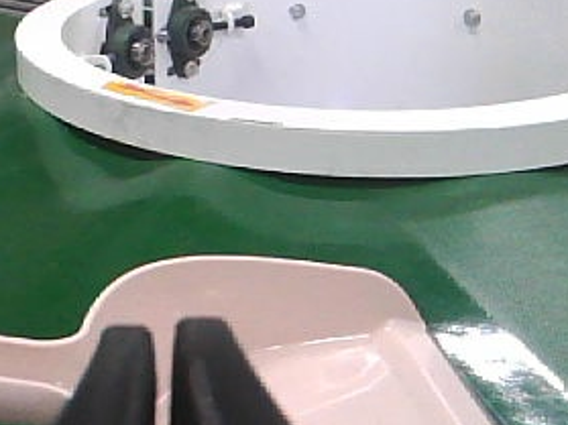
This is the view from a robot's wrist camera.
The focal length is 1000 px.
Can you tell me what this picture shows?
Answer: It shows a pale pink scoop-like object in front of blurry dark gripper fingers, on a shiny green floor with a large white curved structure with bolts and black fittings behind it.
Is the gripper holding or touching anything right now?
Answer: The dark gripper fingers are over the pale pink object, but it isn't clear whether they are touching it.
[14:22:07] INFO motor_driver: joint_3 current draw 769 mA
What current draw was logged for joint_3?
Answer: The logged current draw for joint_3 was 769 mA.
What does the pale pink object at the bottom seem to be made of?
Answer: It seems to be made of smooth, molded plastic.
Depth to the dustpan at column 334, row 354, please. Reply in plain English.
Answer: Somewhere near 44.4 centimeters.
